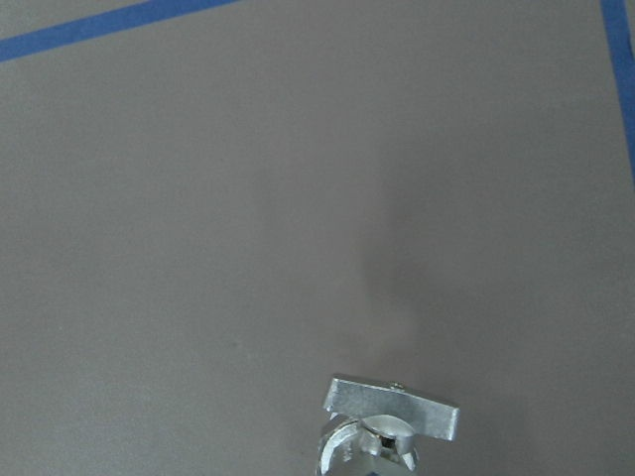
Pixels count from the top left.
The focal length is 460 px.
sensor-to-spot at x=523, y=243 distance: 214 mm
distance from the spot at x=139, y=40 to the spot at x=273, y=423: 197 mm
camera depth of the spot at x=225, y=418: 231 mm
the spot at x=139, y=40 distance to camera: 217 mm
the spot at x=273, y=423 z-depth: 229 mm
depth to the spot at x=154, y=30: 216 mm
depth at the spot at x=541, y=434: 221 mm
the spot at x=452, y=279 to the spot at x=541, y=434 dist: 87 mm
